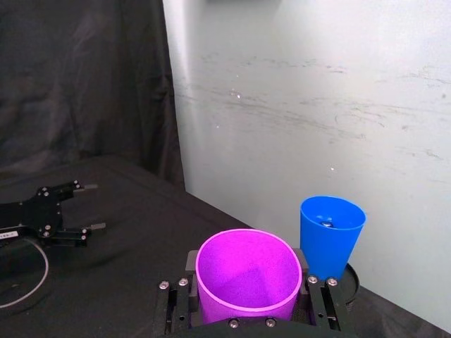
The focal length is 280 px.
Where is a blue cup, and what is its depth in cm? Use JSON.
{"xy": [332, 221], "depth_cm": 30.6}
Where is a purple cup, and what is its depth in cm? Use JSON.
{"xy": [248, 270], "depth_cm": 16.6}
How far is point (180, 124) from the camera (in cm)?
108.8
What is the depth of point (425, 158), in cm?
56.4
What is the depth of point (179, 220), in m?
0.562
